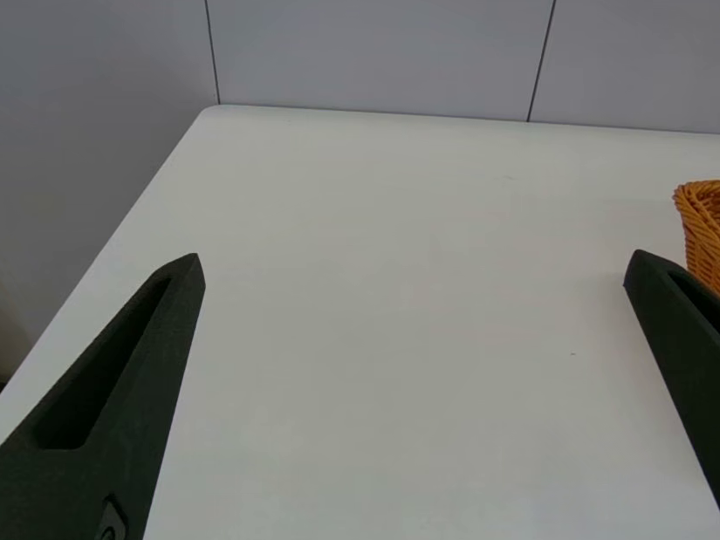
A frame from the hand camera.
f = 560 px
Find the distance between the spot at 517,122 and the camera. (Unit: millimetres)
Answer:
713
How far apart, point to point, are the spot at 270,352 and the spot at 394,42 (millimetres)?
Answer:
433
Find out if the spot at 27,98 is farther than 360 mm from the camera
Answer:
yes
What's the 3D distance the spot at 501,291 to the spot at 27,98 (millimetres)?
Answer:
647
